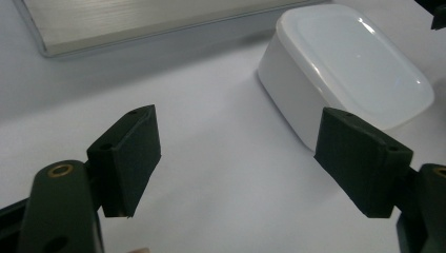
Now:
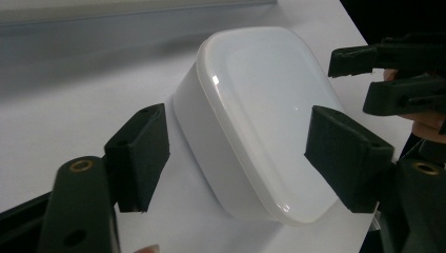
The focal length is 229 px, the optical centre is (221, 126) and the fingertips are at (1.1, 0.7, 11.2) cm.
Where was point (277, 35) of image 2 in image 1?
[335, 9]
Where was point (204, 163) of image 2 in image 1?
[286, 111]
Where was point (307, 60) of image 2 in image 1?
[364, 24]
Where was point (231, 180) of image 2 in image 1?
[311, 115]
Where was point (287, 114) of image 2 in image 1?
[351, 58]
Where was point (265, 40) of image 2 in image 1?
[326, 13]
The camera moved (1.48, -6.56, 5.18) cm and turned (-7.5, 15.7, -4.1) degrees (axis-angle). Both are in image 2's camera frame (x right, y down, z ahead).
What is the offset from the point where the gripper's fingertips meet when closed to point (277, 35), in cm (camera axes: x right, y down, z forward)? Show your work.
Same point in image 1: (335, 9)
Lens distortion: small
Without the rotation = (335, 9) rotated by (7.5, -15.7, 4.1) degrees = (278, -11)
Shift in y = -11 - 35 = -46 px
Pixels from centre = -11 - 126 = -137 px
Depth = (focal length × move down - pixels from centre × move ahead) / shift = (229 × (-6.56) - (-137) × 5.18) / (-46) = (-1502.24 - (-709.66)) / (-46) = -792.58 / (-46) = 17.2 cm
Right of the camera = (x - centre x) × depth / focal length = (277 - 221) × 17.2 / 229 = 4.2 cm
Down from the camera = (y - centre y) × depth / focal length = (35 - 126) × 17.2 / 229 = -6.8 cm
From the fingertips = (right, down, depth) - fingertips = (4.2, -6.8, 17.2) - (1.1, 0.7, 11.2) = (3.1, -7.5, 6.0) cm
Between the fingers? no
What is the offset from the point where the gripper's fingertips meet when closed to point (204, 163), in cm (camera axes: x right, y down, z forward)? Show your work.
Same point in image 1: (286, 111)
Lens distortion: small
Without the rotation = (286, 111) rotated by (7.5, -15.7, 4.1) degrees = (224, 84)
Shift in y = 84 - 163 = -79 px
Pixels from centre = 84 - 126 = -42 px
Depth = (focal length × move down - pixels from centre × move ahead) / shift = (229 × (-6.56) - (-42) × 5.18) / (-79) = (-1502.24 - (-217.56)) / (-79) = -1284.68 / (-79) = 16.3 cm
Right of the camera = (x - centre x) × depth / focal length = (204 - 221) × 16.3 / 229 = -1.2 cm
Down from the camera = (y - centre y) × depth / focal length = (163 - 126) × 16.3 / 229 = 2.6 cm
From the fingertips = (right, down, depth) - fingertips = (-1.2, 2.6, 16.3) - (1.1, 0.7, 11.2) = (-2.3, 1.9, 5.1) cm
Between the fingers? no
